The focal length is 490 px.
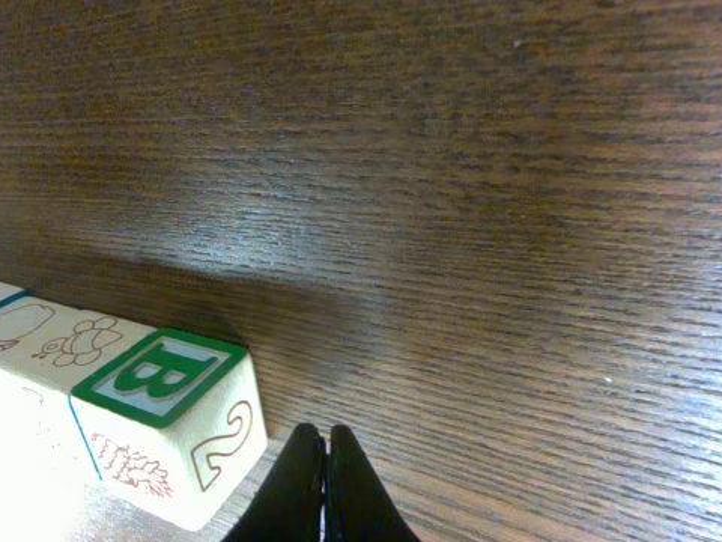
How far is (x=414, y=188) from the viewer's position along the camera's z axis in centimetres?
8.1

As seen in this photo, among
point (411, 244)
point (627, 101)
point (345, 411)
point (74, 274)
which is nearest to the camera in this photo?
point (627, 101)

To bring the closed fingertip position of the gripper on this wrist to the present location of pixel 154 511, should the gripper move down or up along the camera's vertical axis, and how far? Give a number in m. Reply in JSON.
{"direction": "down", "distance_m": 0.021}

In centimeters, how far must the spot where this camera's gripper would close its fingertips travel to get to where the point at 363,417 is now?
1.7

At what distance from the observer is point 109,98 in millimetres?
101

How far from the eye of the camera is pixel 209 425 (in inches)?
4.07

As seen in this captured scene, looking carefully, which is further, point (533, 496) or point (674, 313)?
point (533, 496)

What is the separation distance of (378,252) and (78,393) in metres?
0.073

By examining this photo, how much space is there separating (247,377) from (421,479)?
0.046 meters

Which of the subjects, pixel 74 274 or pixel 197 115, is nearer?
pixel 197 115

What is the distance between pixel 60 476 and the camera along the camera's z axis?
0.686ft

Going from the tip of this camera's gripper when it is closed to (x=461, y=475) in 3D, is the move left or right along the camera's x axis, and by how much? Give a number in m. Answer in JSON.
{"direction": "right", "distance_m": 0.029}

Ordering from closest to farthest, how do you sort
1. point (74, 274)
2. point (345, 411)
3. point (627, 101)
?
point (627, 101), point (345, 411), point (74, 274)

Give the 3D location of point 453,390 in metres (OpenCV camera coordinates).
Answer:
(0.017, 0.023, 0.095)

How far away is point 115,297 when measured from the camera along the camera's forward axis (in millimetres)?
131

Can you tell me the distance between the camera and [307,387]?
113 millimetres

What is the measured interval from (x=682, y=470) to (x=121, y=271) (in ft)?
0.417

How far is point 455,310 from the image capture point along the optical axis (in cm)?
8.8

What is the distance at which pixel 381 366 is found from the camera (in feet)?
0.329

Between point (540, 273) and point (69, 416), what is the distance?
0.103 m

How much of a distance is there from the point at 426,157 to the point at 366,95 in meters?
0.014

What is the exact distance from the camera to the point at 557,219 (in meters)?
0.074

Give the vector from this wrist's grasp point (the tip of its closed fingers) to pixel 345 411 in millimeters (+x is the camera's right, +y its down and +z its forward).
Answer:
(4, -3, 16)

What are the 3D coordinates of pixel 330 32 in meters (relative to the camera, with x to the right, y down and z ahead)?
(-0.005, -0.037, 0.076)

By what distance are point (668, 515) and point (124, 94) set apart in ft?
0.427

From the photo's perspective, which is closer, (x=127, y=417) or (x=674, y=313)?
(x=674, y=313)

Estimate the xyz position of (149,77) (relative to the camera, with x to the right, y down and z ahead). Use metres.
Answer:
(-0.042, -0.039, 0.094)
